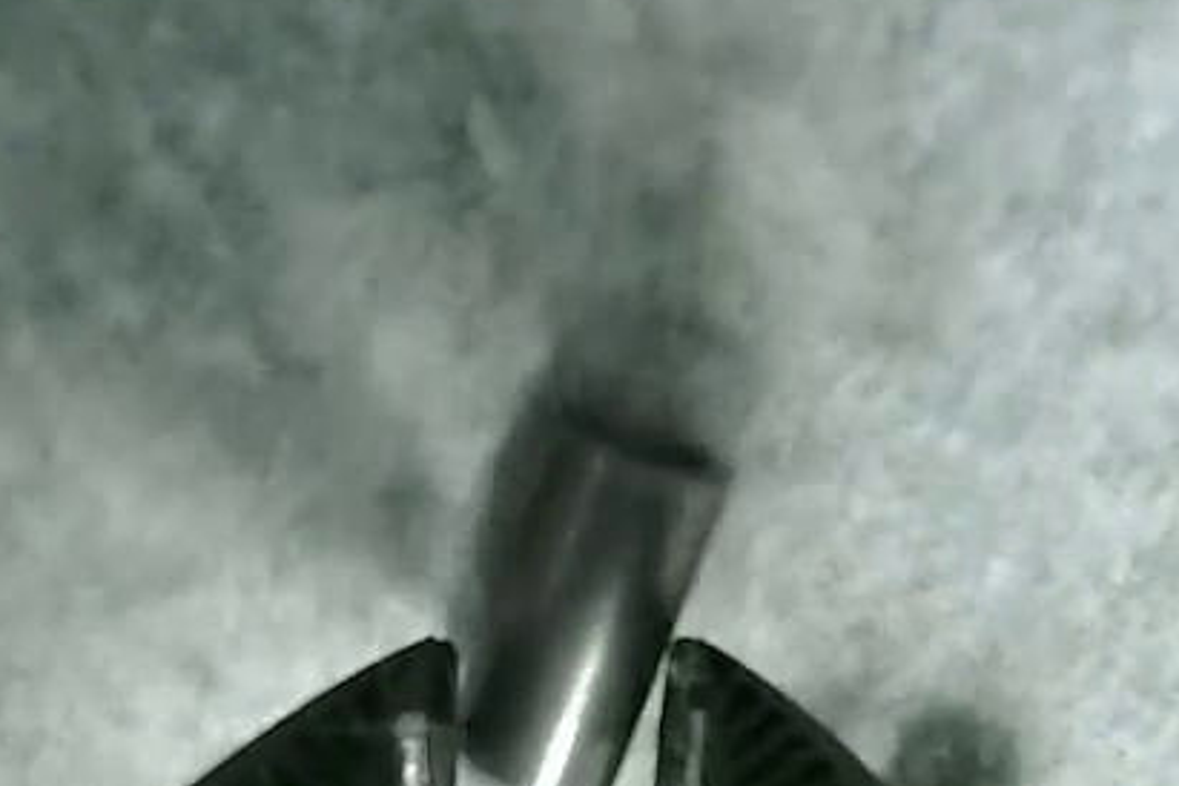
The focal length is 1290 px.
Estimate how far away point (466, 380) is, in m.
0.13
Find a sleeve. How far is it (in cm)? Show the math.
Location: (589, 569)
Opposite edges: (492, 775), (637, 419)
Size in the image = √((637 − 492)² + (775 − 419)²) = 384 px
Physical size ≈ 3.8 cm
Distance from the camera = focal length × physical size ÷ size in the image = 1290 × 3.8 ÷ 384 = 12.8 cm
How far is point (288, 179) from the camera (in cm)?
12.3
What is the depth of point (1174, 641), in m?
0.14
